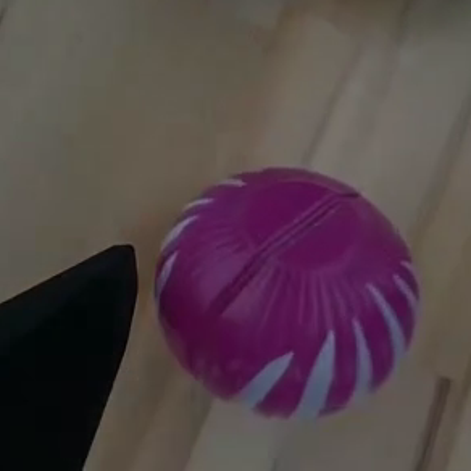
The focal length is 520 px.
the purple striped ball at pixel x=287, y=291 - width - 0.053 meters
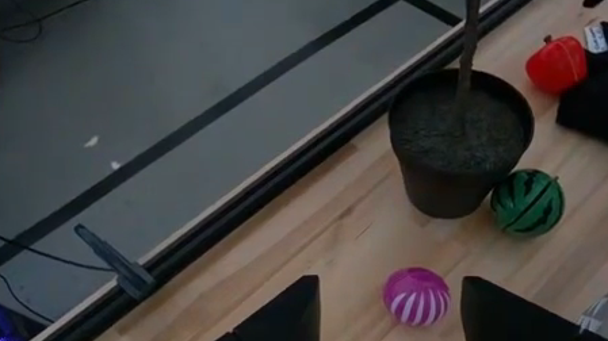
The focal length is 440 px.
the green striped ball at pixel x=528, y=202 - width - 0.060 meters
